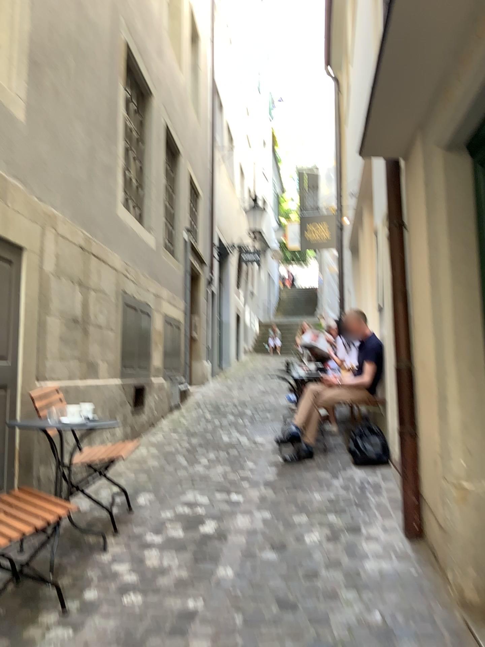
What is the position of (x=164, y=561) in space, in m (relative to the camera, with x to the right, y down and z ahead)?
(-0.43, 1.31, 2.94)

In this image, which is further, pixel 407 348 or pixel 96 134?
pixel 96 134

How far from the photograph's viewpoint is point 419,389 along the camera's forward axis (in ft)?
10.2

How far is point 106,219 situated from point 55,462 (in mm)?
2555

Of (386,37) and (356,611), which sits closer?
(386,37)

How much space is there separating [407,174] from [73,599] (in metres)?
2.86

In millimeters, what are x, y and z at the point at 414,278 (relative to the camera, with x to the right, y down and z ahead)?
(979, -250, 3088)

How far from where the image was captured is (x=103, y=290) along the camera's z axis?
481 centimetres

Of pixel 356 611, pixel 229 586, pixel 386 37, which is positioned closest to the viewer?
pixel 386 37

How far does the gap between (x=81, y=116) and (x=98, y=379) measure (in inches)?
85.3

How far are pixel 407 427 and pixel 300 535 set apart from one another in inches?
36.1

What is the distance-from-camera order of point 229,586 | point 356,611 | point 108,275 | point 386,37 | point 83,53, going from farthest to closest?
point 108,275, point 83,53, point 229,586, point 356,611, point 386,37

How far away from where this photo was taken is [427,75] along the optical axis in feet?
7.70

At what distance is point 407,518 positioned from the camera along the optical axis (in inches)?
124

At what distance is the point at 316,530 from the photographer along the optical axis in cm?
331

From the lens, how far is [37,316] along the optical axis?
3.51 meters

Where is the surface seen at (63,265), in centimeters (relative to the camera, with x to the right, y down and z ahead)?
(-133, -41, 396)

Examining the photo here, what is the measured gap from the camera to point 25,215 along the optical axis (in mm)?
3344

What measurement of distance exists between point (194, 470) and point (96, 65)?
140 inches

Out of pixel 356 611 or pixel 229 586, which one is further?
pixel 229 586

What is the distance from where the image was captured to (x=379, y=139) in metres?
2.96

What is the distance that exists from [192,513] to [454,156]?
2744 millimetres

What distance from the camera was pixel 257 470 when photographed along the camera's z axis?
4.77 meters
